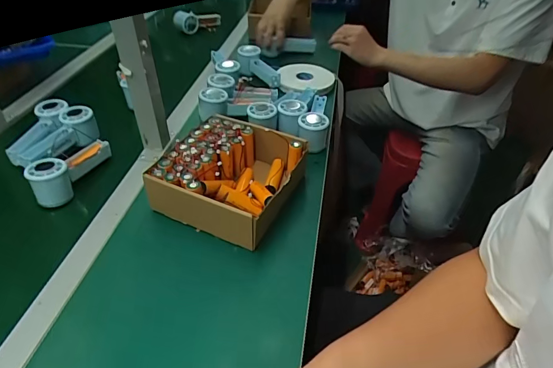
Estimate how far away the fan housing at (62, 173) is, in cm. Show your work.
Endpoints: (24, 177), (110, 148)
Physical size ≈ 14.9 cm
Size in the image = √((110 - 24)² + (177 - 148)²) = 91 px
Focal length ≈ 380 px
Distance = focal length · physical size / size in the image = 380 · 14.9 / 91 = 62.2 cm
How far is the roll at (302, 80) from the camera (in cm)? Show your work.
Endpoints: (279, 77), (335, 80)
Physical size ≈ 13.6 cm
Size in the image = √((335 - 279)² + (80 - 77)²) = 56 px
Distance = focal length · physical size / size in the image = 380 · 13.6 / 56 = 92.3 cm
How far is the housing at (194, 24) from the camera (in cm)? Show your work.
Endpoints: (172, 19), (220, 23)
Physical size ≈ 14.2 cm
Size in the image = √((220 - 172)² + (23 - 19)²) = 48 px
Distance = focal length · physical size / size in the image = 380 · 14.2 / 48 = 112.4 cm
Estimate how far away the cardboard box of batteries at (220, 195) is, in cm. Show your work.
Endpoints: (167, 146), (290, 196)
Physical size ≈ 21.0 cm
Size in the image = √((290 - 167)² + (196 - 146)²) = 133 px
Distance = focal length · physical size / size in the image = 380 · 21.0 / 133 = 60.0 cm
